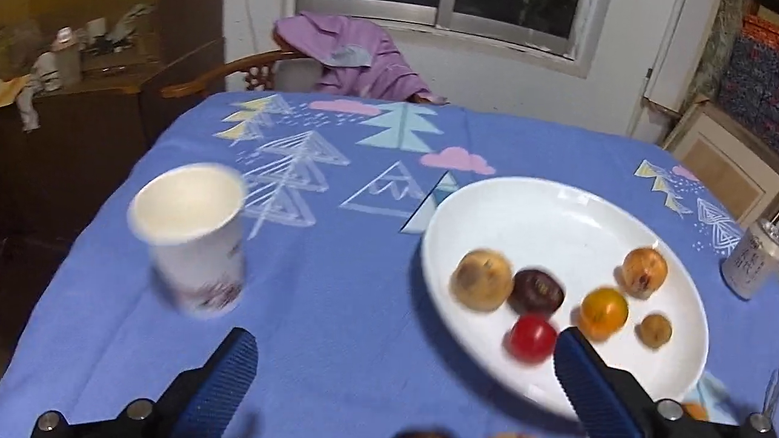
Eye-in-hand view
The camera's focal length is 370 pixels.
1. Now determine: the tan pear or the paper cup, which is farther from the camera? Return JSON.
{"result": "tan pear"}
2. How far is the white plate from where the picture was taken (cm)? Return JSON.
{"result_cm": 35.6}
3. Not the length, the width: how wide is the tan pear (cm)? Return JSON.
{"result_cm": 4.1}
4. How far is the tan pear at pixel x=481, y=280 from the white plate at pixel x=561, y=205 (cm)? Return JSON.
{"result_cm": 16.9}
